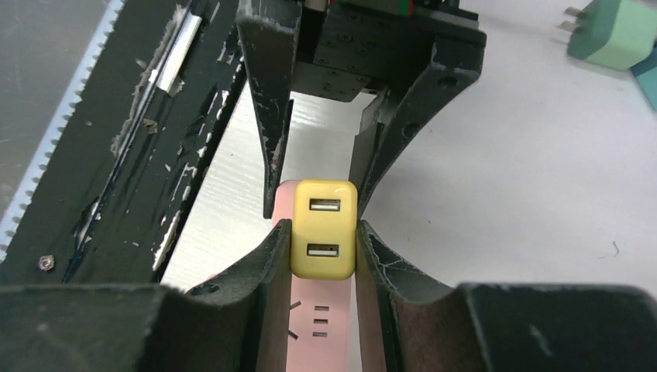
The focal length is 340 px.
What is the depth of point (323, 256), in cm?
12.9
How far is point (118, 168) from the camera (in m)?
0.258
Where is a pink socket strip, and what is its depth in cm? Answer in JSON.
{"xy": [318, 341], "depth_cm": 16.3}
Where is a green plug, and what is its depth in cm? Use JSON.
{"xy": [612, 29], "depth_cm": 23.9}
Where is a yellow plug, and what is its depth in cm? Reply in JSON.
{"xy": [322, 255], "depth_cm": 12.9}
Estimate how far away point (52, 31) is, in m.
0.275
